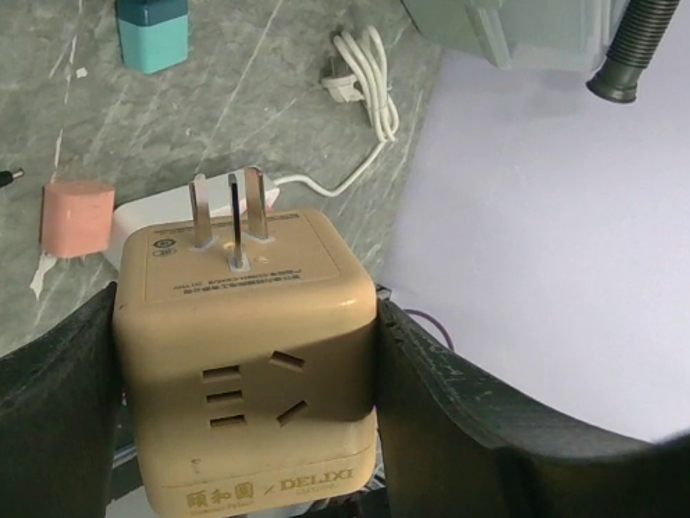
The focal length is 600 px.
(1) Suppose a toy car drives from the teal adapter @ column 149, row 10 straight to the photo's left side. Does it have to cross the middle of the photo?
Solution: No
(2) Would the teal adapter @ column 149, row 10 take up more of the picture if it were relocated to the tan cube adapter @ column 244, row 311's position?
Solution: Yes
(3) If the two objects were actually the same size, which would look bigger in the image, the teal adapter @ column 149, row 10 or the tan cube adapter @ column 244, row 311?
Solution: The tan cube adapter
